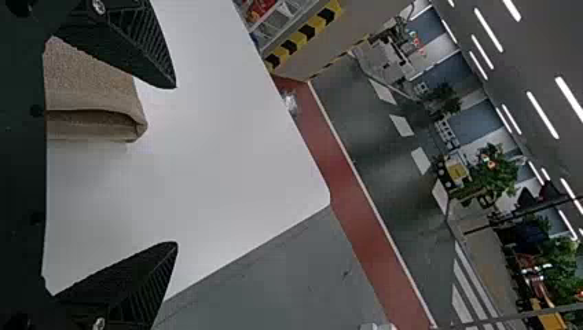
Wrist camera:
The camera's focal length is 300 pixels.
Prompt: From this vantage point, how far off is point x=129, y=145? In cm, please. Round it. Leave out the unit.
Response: 33

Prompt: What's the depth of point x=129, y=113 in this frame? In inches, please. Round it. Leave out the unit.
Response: 12

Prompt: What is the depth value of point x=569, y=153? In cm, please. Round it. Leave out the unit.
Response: 640

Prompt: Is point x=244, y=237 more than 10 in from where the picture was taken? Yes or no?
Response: yes

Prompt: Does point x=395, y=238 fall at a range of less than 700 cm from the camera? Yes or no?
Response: yes

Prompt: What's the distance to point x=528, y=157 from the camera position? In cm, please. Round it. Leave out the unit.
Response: 971

